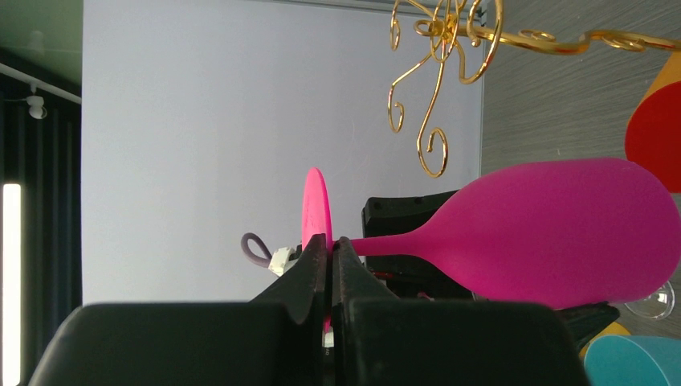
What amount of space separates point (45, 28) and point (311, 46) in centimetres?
181.9

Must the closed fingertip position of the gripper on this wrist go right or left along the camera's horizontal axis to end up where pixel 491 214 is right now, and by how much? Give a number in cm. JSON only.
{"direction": "right", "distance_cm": 7.4}

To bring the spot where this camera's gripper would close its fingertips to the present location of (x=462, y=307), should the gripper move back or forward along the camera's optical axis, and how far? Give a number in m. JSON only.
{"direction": "back", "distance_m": 0.116}

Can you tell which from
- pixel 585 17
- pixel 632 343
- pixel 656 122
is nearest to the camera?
pixel 656 122

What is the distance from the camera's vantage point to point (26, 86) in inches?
75.17

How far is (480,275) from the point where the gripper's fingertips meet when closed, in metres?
0.073

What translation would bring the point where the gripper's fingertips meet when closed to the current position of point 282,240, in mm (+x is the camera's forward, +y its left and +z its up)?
(708, 130, -87)

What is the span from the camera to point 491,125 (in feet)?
2.585

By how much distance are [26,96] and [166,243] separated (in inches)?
72.49

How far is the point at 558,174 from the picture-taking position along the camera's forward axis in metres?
0.161

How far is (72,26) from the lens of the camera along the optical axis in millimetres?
1797

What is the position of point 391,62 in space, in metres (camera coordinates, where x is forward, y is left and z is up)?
(0.877, -0.139, 0.341)

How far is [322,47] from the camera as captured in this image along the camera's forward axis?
851 mm

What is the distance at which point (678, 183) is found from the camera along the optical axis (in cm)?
28.3

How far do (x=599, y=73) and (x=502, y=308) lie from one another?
63.7 cm

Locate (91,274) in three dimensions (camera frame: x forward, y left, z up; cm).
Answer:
(80.0, 56.9, -17.9)

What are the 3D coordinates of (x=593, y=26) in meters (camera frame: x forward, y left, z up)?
(0.522, -0.390, 0.260)

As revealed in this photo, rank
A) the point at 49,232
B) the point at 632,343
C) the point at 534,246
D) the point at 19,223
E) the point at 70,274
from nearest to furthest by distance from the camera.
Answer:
the point at 534,246 < the point at 632,343 < the point at 19,223 < the point at 49,232 < the point at 70,274

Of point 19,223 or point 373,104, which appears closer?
point 373,104

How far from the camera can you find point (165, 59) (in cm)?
80.3

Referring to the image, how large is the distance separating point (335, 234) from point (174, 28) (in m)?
0.618

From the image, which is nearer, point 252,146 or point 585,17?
point 585,17

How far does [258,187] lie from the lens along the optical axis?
0.845 metres

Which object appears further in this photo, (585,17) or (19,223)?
(19,223)

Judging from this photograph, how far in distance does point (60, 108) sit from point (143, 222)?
1.932 m

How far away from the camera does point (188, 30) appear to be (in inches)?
31.79

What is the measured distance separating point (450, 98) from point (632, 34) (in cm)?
57.5
